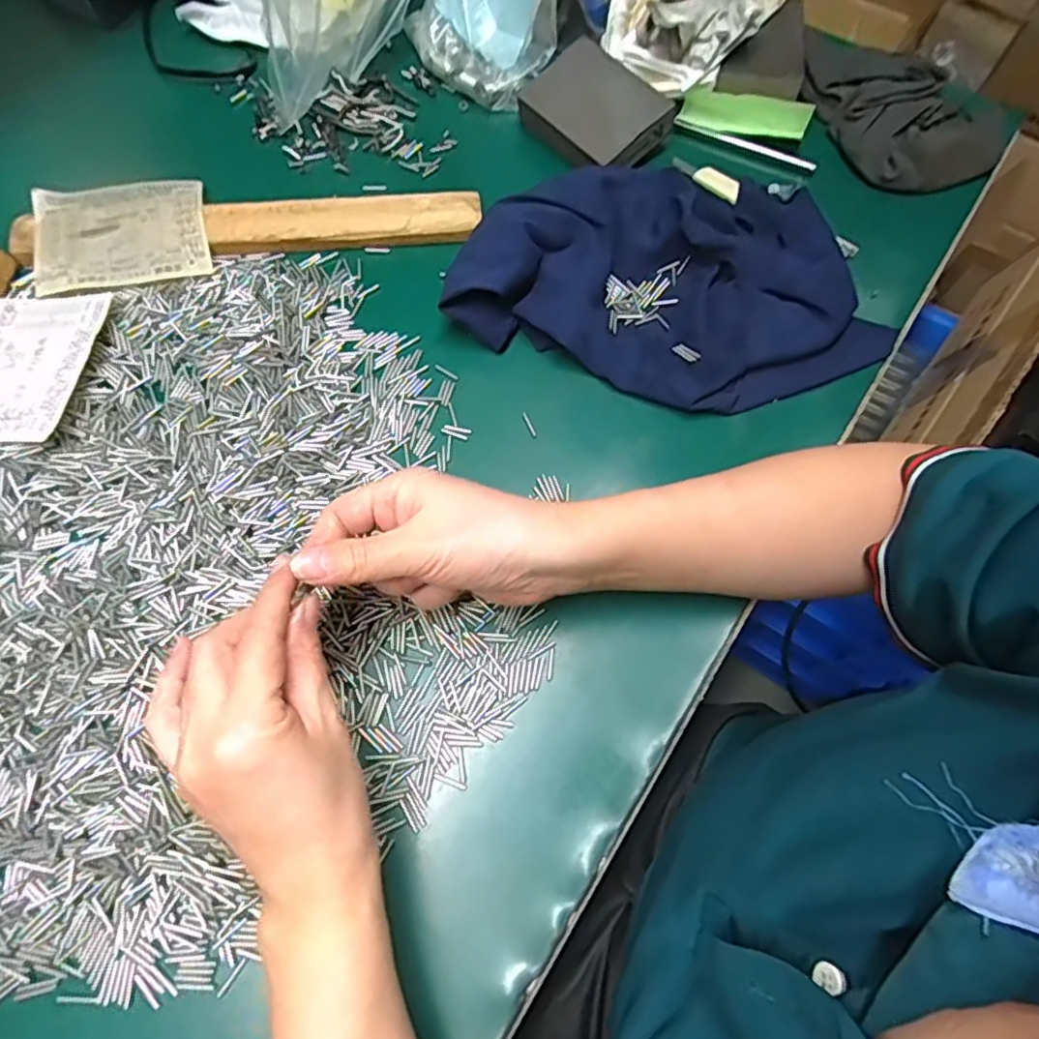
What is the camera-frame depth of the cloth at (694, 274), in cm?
42.8
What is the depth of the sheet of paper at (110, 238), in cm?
44.2
